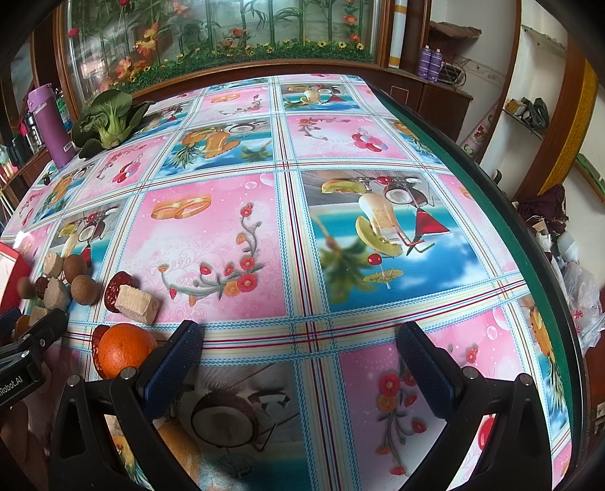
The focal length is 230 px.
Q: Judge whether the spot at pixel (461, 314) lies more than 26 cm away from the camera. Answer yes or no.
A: No
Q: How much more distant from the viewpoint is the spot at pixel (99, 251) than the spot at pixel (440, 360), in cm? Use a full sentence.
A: The camera's distance to the spot at pixel (99, 251) is greater than its distance to the spot at pixel (440, 360) by 7.0 cm.
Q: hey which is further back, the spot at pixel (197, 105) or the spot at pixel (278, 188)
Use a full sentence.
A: Seen from the camera, of the spot at pixel (197, 105) and the spot at pixel (278, 188) the further one is the spot at pixel (197, 105).
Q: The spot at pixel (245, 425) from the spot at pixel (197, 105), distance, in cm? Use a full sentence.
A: A string stretched from the spot at pixel (245, 425) to the spot at pixel (197, 105) would measure 45.2 cm.
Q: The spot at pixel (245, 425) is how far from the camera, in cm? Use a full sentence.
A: The camera sees the spot at pixel (245, 425) at a depth of 8.4 cm.
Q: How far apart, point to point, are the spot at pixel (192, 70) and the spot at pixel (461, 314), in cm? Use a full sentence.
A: The distance separating the spot at pixel (192, 70) and the spot at pixel (461, 314) is roughly 135.5 cm.
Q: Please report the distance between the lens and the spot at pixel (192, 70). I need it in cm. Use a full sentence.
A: The camera sees the spot at pixel (192, 70) at a depth of 80.5 cm.
